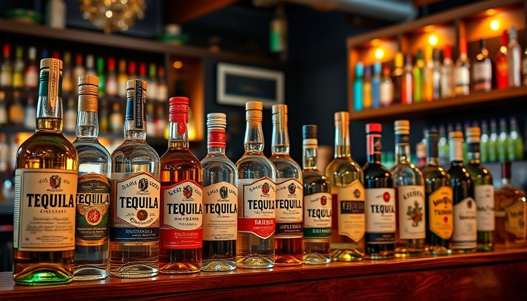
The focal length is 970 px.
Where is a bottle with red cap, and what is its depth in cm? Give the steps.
Position in the image: (180, 197)
Opposite edges: (179, 97), (180, 271)
Size in the image = √((180 − 179)² + (271 − 97)²) = 174 px
True size ≈ 27.6 cm
Distance from the camera = focal length × true size / size in the image = 970 × 27.6 / 174 = 153.9 cm
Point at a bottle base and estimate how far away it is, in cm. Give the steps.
Position in the image: (42, 277)
Opposite edges: (13, 277), (72, 277)
Size in the image = 72 − 13 = 59 px
True size ≈ 8.5 cm
Distance from the camera = focal length × true size / size in the image = 970 × 8.5 / 59 = 139.7 cm
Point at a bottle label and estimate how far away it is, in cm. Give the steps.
Position in the image: (44, 209)
Opposite edges: (43, 251), (46, 169)
Size in the image = √((46 − 43)² + (251 − 169)²) = 82 px
True size ≈ 11.8 cm
Distance from the camera = focal length × true size / size in the image = 970 × 11.8 / 82 = 139.6 cm
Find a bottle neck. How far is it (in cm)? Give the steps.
Position in the image: (50, 100)
Opposite edges: (49, 130), (51, 64)
Size in the image = √((51 − 49)² + (130 − 64)²) = 66 px
True size ≈ 9.7 cm
Distance from the camera = focal length × true size / size in the image = 970 × 9.7 / 66 = 142.6 cm
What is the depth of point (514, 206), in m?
2.209
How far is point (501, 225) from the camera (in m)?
2.222
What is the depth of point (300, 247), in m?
1.694
